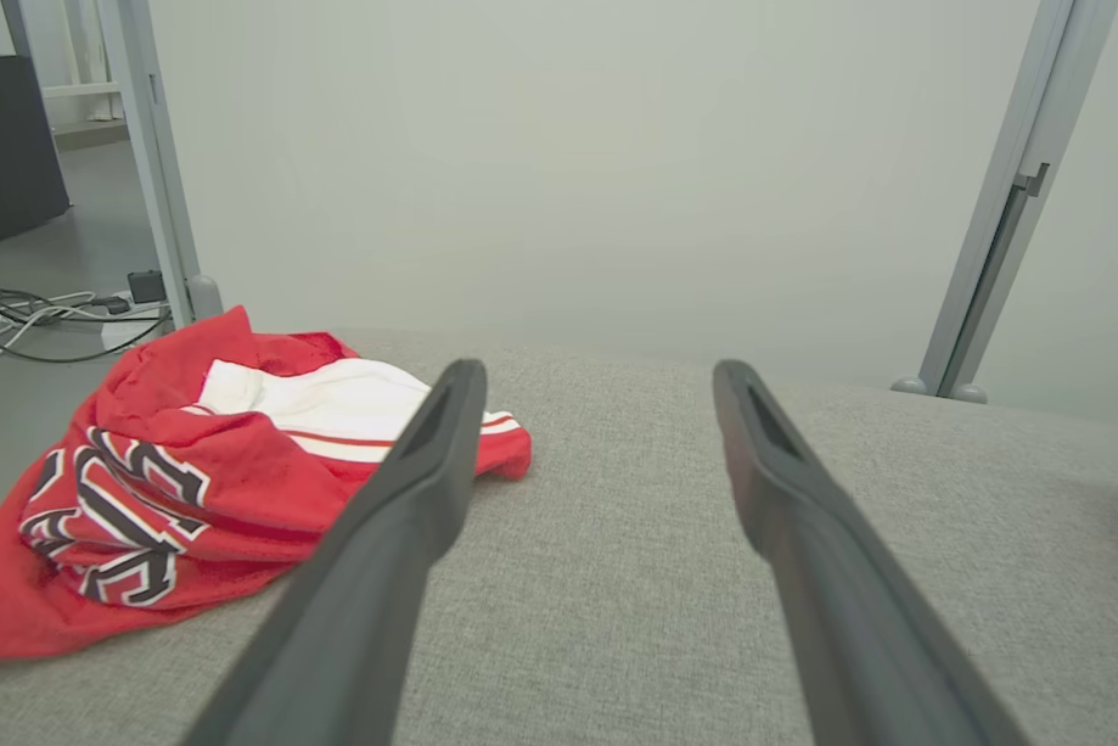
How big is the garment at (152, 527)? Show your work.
Real size ≈ 22.6 cm
Edge pixels: (40, 655), (323, 333)
Apparent size = √((323 − 40)² + (655 − 333)²) = 429 px
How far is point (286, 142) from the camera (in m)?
0.729
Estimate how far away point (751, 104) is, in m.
0.623
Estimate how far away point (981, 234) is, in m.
0.639
